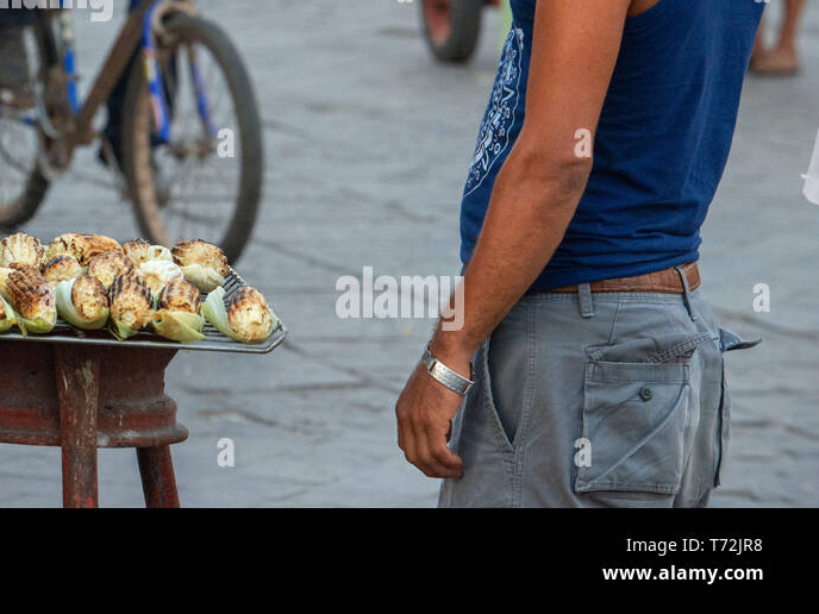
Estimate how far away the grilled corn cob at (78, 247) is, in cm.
635.9
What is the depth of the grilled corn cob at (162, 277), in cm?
605.9
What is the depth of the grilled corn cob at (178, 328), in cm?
573.8
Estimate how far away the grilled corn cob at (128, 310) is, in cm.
573.8
